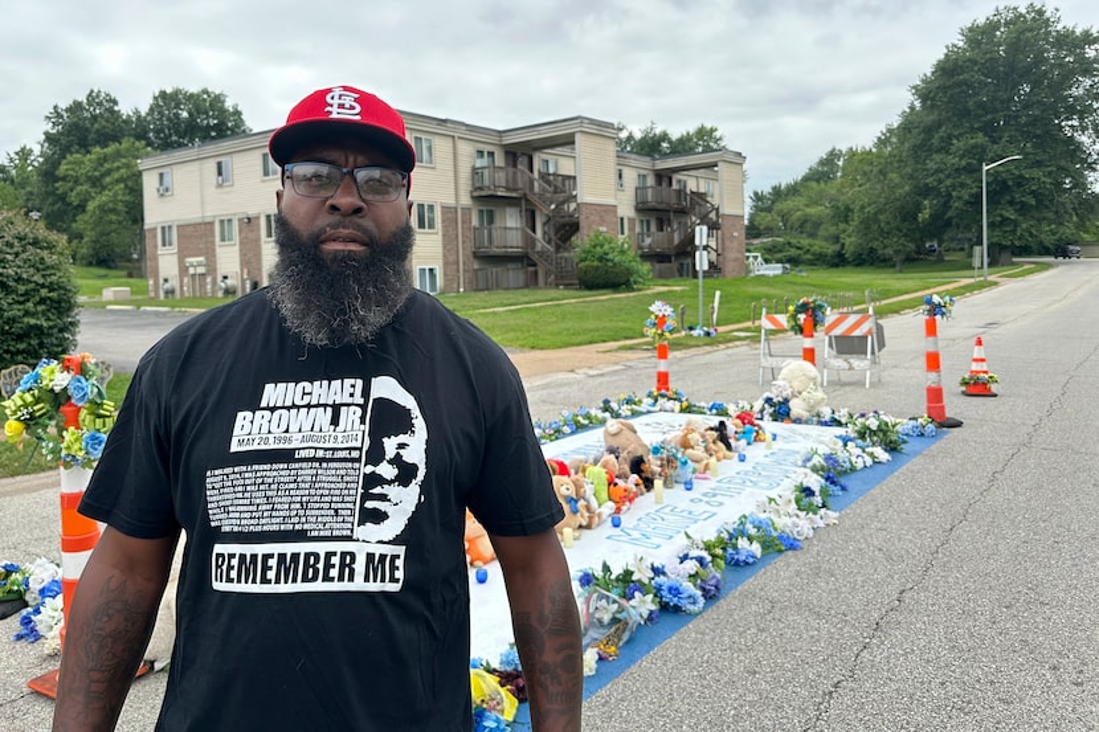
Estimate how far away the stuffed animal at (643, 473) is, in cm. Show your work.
Edge pixels: (631, 457), (653, 488)
Physical size ≈ 32.3 cm
Size in pixels = √((653 − 631)² + (488 − 457)²) = 38 px
Focal length ≈ 840 px
Distance = focal length × physical size ÷ size in pixels = 840 × 32.3 ÷ 38 = 714.0 cm
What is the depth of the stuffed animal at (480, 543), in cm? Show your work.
Edge pixels: (466, 512), (484, 566)
Physical size ≈ 37.2 cm
Size in pixels = √((484 − 466)² + (566 − 512)²) = 57 px
Distance = focal length × physical size ÷ size in pixels = 840 × 37.2 ÷ 57 = 548.2 cm
